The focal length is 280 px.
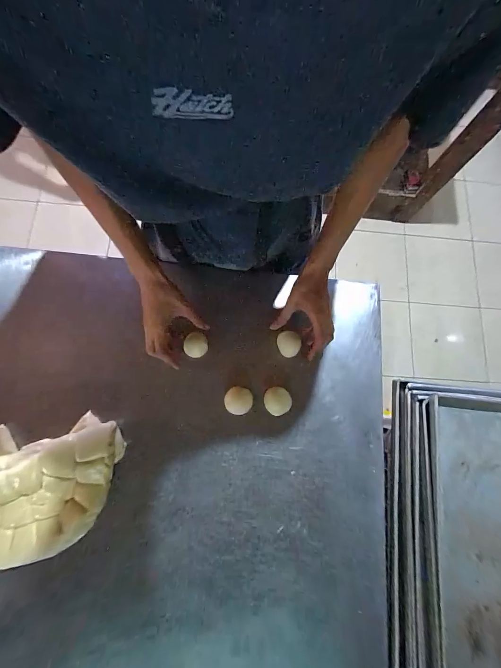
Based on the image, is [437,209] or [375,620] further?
[437,209]

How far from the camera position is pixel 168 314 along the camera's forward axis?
0.47m

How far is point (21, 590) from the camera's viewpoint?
0.44 m

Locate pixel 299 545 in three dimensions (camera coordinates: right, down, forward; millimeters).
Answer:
(82, 353, 471)

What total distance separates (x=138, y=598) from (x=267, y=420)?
34.6 centimetres

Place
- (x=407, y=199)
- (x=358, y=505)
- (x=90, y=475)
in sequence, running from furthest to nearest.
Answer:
1. (x=407, y=199)
2. (x=358, y=505)
3. (x=90, y=475)

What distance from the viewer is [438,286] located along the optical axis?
1710 mm

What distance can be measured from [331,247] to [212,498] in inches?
18.52

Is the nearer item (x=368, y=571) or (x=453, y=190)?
(x=368, y=571)

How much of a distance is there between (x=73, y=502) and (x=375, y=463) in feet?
1.71

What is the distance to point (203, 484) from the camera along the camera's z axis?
49.4cm

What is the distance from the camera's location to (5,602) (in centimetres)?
43.6

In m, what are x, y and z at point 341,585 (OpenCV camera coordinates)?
(0.149, 0.410, 0.462)

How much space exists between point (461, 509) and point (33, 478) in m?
0.68

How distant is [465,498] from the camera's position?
0.46 meters

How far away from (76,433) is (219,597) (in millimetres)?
354

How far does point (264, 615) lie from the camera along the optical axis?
449 mm

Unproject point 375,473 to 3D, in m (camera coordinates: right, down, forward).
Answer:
(0.226, 0.252, 0.512)

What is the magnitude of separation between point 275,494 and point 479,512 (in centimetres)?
32.6

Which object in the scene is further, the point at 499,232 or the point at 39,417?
the point at 499,232

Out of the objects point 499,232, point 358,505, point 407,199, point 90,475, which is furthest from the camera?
point 499,232

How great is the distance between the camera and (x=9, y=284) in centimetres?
54.8

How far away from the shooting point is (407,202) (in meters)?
1.38
